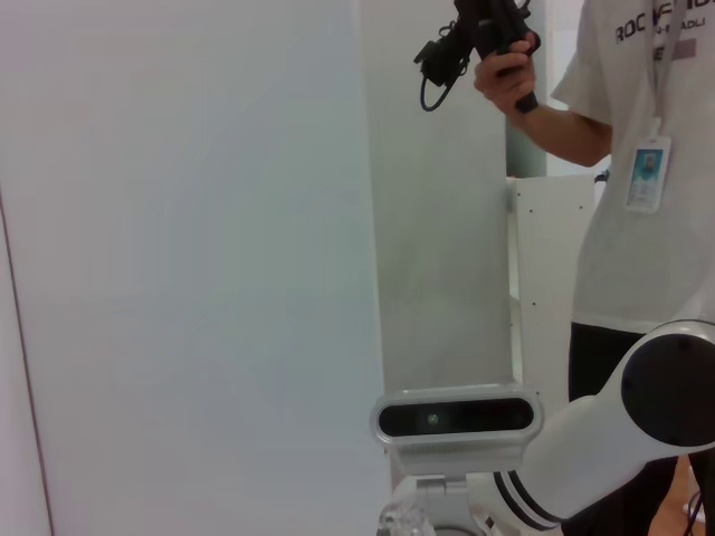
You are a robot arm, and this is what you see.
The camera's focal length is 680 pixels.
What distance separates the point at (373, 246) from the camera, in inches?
29.4 inches
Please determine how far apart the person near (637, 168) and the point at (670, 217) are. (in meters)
0.090 meters
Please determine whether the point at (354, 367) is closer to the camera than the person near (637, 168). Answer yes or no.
Yes
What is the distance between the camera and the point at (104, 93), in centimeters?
70.7 centimeters
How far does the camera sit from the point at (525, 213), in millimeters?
1849 millimeters
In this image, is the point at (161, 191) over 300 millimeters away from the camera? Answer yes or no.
Yes
